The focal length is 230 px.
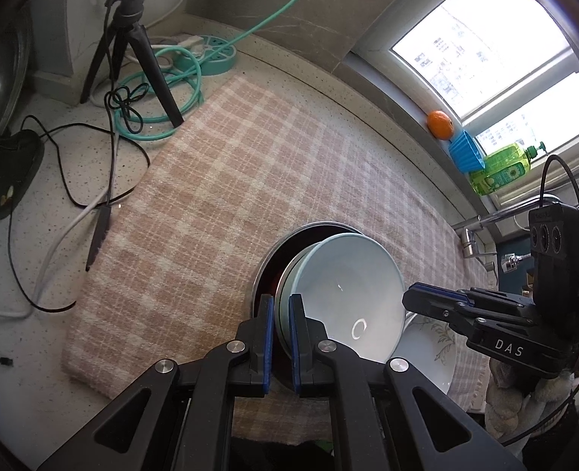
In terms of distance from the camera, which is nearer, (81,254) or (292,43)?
(81,254)

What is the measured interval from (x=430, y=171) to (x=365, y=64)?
0.311 meters

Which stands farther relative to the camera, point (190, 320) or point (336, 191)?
point (336, 191)

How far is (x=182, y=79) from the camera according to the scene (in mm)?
288

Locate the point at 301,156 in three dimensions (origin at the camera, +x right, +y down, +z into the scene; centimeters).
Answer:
(1.6, -10.4, 29.5)

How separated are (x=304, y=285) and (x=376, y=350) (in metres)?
0.083

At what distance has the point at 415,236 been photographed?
359 millimetres

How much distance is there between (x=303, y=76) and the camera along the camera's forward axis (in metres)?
0.399

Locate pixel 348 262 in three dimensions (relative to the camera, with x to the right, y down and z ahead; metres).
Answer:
(0.045, 0.020, 0.173)

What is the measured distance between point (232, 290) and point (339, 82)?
434 millimetres

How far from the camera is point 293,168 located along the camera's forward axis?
0.282m

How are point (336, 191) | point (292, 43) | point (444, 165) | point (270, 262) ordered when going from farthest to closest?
point (444, 165), point (292, 43), point (336, 191), point (270, 262)

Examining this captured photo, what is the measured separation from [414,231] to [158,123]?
1.421ft

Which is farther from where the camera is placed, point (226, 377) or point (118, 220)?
point (118, 220)

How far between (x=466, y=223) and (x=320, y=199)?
1.357ft

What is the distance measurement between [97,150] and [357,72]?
0.468 meters

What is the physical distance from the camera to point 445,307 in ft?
0.447

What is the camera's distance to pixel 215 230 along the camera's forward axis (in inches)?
8.67

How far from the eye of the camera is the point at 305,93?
401 millimetres

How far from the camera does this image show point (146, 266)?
180 mm

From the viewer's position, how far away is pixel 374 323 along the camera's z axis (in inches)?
6.81

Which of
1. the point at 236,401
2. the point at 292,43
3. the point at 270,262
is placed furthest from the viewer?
the point at 292,43

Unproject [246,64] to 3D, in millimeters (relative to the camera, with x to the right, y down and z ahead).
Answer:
(-81, -335, 361)
